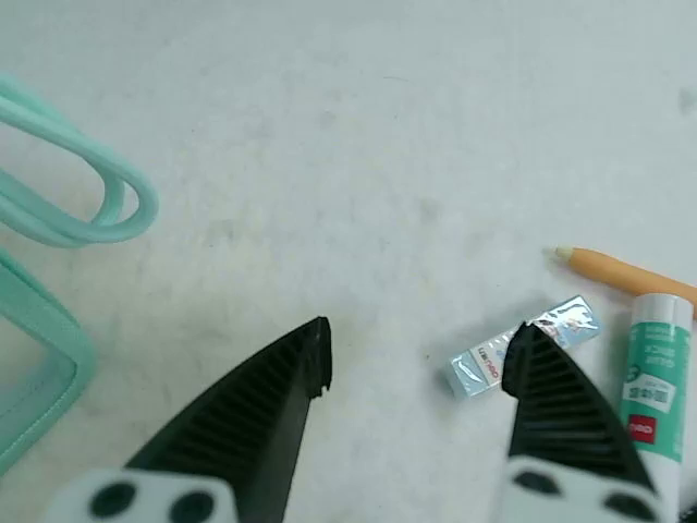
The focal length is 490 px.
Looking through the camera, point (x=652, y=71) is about 26 centimeters away.
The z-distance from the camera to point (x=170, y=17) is 26 centimeters.
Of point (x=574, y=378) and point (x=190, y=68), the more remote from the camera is point (x=190, y=68).
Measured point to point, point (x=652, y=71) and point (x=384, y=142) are 15 centimeters apart.
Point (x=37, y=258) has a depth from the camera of 21 centimeters.
